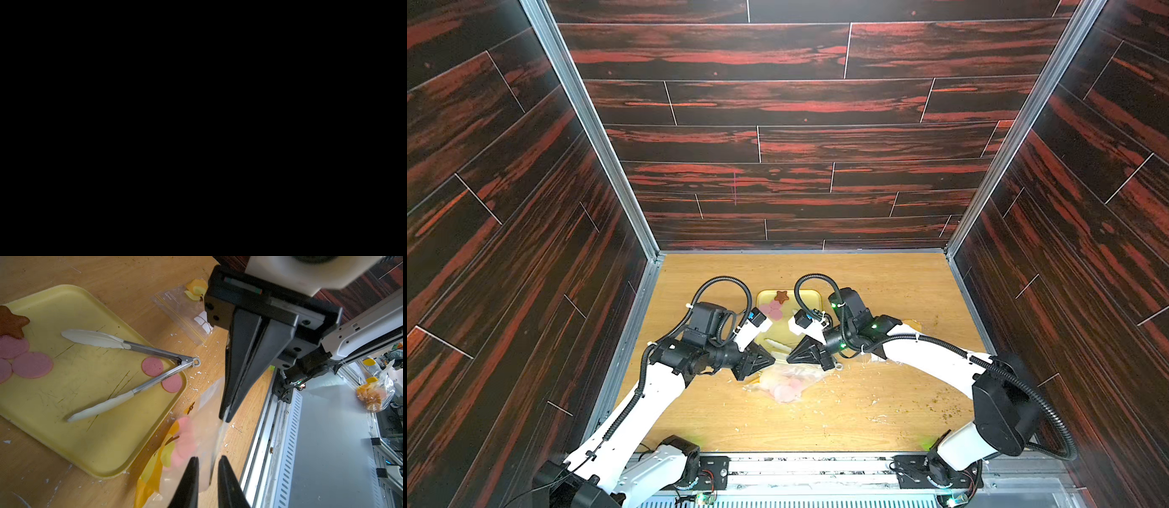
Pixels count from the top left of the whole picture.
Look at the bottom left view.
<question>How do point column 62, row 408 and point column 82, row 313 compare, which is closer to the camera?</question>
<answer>point column 62, row 408</answer>
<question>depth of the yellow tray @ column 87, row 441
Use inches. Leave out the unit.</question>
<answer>8.6</answer>
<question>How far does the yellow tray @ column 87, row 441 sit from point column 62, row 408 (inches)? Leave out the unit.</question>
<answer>2.5</answer>
